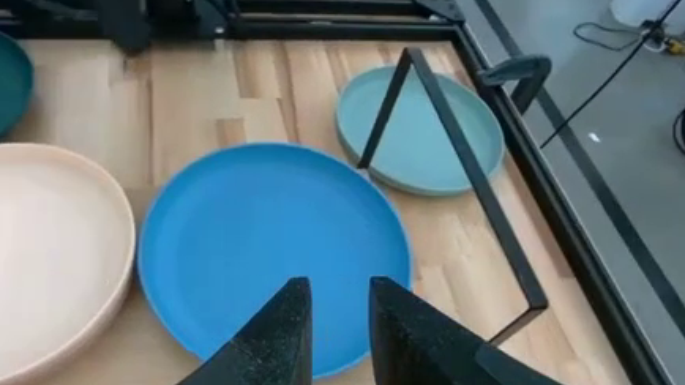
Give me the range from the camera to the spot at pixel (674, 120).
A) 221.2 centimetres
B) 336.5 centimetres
A) 221.2 centimetres
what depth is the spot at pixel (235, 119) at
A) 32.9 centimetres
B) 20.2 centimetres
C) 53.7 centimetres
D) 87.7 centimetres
C) 53.7 centimetres
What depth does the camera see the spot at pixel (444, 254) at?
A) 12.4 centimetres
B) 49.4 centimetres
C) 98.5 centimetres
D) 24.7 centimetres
B) 49.4 centimetres
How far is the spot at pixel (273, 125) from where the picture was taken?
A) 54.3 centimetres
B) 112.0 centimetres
A) 54.3 centimetres
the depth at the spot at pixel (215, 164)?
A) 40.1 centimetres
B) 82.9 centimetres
A) 40.1 centimetres
